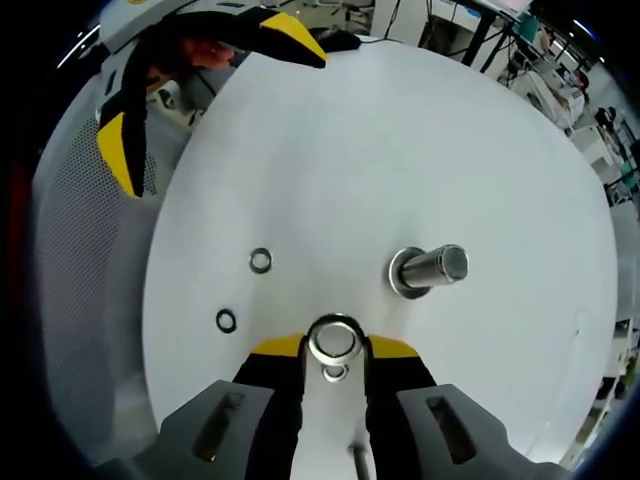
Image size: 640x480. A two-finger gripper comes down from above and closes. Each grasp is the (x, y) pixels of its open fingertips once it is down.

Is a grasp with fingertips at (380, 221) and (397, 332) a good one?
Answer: No

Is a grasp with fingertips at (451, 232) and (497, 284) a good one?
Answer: No

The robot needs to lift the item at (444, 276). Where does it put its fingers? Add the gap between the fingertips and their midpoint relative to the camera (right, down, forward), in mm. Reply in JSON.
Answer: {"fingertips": [[377, 253], [468, 286]], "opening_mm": 65, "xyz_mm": [58, 16, 114]}

